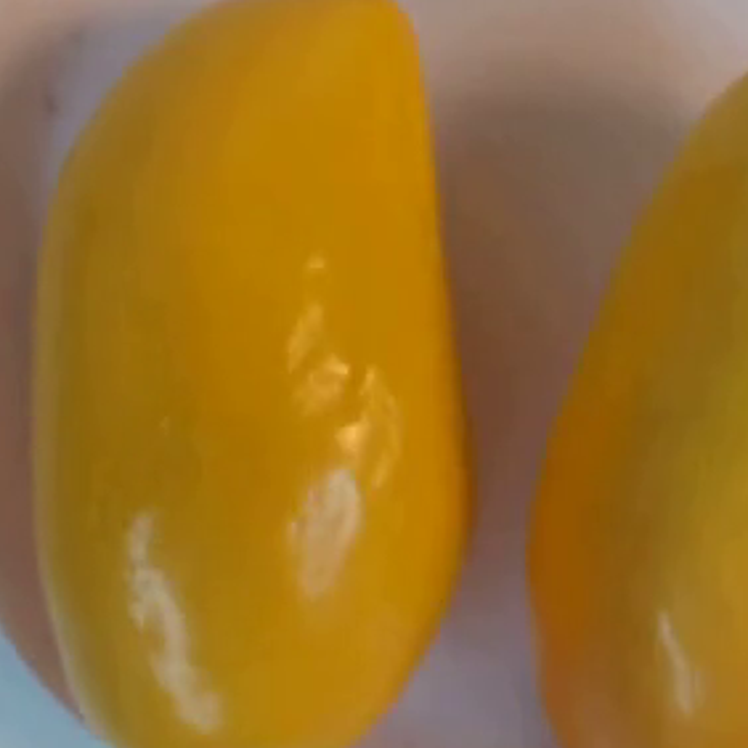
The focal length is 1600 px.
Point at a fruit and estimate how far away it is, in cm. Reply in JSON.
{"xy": [250, 420], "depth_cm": 21.4}
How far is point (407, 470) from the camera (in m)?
0.223
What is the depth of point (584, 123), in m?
0.278
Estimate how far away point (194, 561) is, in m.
0.215
